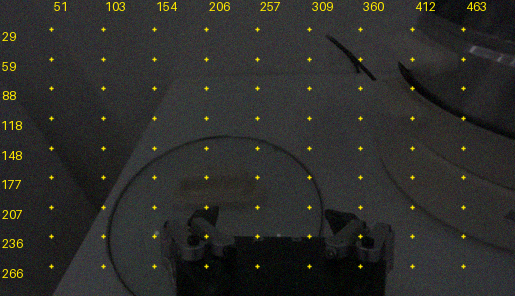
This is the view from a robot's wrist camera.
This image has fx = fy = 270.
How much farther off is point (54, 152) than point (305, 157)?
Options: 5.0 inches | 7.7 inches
7.7 inches
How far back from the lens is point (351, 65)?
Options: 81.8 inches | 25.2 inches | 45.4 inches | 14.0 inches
25.2 inches
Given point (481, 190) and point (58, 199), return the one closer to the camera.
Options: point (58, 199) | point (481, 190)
point (481, 190)
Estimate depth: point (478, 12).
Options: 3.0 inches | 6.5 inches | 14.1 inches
14.1 inches
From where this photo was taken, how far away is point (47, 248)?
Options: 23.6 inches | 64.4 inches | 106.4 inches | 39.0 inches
23.6 inches
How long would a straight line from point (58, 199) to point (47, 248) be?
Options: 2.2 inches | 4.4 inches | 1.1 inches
4.4 inches
